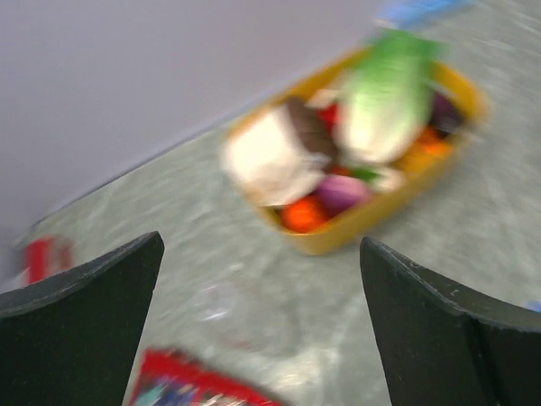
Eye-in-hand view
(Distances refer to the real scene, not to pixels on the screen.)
**Work out how far the spot at pixel x=370, y=275 is from the spot at pixel x=277, y=375.**
Approximately 36.6 cm.

**What distance separates the spot at pixel x=501, y=169 from the camera?**
50.0 cm from the camera.

**How far into the scene is the spot at pixel x=353, y=174, counting from the camera?**
The spot at pixel x=353, y=174 sits about 46.8 cm away.

**Depth-wise, the spot at pixel x=233, y=289 or the spot at pixel x=248, y=106: which comes first?**
The spot at pixel x=233, y=289 is nearer the lens.

**For my depth test, please say which of the spot at pixel x=98, y=14 and the spot at pixel x=370, y=275 is the farther object.**
Looks like the spot at pixel x=98, y=14.

**Camera-to-spot at pixel x=277, y=375 range?**
I'd say 44.8 cm.

